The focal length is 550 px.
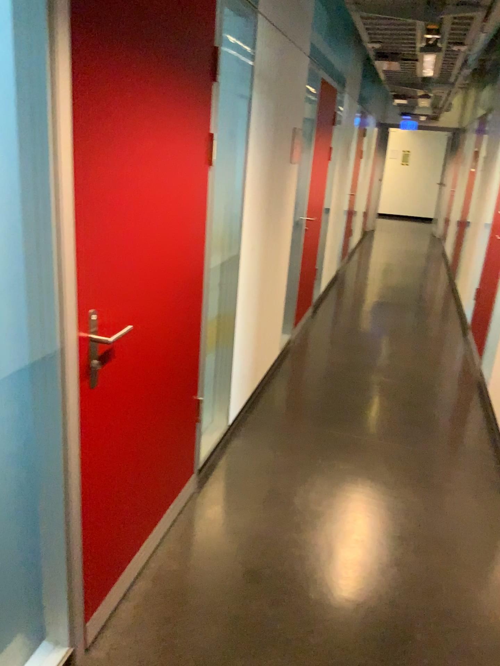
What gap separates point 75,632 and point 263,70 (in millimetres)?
2506

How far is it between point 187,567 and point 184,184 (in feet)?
4.79

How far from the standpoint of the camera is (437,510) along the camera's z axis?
2.64m

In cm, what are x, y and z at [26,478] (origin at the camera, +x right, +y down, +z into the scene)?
(-60, 41, 148)

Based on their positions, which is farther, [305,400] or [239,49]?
[305,400]

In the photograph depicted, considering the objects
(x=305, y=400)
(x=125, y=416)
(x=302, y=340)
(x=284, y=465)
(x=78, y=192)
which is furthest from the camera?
(x=302, y=340)

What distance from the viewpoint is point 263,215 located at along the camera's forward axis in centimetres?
309

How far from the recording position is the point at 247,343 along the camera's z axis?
10.6ft

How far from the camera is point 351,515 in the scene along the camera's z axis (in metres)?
2.55

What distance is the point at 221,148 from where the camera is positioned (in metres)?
2.31

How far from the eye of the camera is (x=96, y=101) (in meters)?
1.35

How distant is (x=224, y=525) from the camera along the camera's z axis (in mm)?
2422

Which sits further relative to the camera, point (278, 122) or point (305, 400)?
point (305, 400)

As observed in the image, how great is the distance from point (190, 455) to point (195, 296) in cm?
76

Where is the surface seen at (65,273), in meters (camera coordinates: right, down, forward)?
(-0.45, -0.13, 1.35)

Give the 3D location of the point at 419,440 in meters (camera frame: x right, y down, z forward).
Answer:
(1.01, 0.68, 3.29)

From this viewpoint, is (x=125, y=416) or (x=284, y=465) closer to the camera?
(x=125, y=416)

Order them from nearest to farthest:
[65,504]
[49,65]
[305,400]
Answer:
[49,65], [65,504], [305,400]

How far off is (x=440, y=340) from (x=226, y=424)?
2642mm

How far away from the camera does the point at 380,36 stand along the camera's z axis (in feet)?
12.1

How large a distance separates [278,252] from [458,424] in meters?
1.58

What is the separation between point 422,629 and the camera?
1966 millimetres

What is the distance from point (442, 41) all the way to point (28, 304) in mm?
3154
